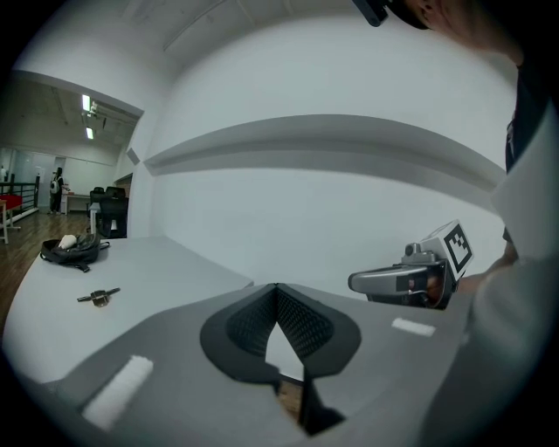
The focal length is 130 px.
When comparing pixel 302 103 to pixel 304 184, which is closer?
pixel 302 103

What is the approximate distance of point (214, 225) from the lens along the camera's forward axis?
2.524 feet

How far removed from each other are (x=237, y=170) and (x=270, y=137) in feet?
0.86

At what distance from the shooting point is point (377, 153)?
0.46 metres

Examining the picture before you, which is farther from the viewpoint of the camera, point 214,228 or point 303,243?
point 214,228

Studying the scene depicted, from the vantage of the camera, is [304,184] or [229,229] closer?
[304,184]

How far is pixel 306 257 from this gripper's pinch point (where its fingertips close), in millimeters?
486

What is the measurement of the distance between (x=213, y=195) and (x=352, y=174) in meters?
0.78

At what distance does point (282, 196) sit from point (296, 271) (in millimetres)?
354

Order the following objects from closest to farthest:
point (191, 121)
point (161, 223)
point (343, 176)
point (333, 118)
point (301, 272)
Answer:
point (333, 118) < point (343, 176) < point (301, 272) < point (191, 121) < point (161, 223)

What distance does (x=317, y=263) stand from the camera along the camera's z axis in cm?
55.2

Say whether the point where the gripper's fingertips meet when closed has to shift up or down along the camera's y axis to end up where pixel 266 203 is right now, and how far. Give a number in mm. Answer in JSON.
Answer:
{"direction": "up", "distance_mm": 139}

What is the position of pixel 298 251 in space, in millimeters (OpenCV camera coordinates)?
(93, 135, 583)

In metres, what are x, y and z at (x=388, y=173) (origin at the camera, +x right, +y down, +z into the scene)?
(0.478, -0.208, 0.453)

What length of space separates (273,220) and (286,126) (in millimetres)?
432

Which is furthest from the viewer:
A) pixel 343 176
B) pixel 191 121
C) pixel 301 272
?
pixel 191 121

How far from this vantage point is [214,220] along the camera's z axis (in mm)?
770

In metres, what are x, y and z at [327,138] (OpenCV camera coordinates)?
(0.233, -0.385, 0.530)

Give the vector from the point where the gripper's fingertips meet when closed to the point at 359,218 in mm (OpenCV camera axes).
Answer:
(332, -64, 387)

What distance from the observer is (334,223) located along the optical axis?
1.745ft

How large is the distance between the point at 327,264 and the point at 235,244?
486 millimetres

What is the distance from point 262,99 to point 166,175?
1198 mm

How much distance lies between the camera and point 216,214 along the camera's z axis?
766mm

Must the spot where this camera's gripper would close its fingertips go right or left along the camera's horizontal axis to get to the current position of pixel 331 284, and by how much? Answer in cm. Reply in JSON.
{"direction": "right", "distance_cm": 23.0}

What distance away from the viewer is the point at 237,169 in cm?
71.4

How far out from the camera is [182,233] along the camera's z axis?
35.56 inches

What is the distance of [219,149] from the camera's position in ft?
2.53
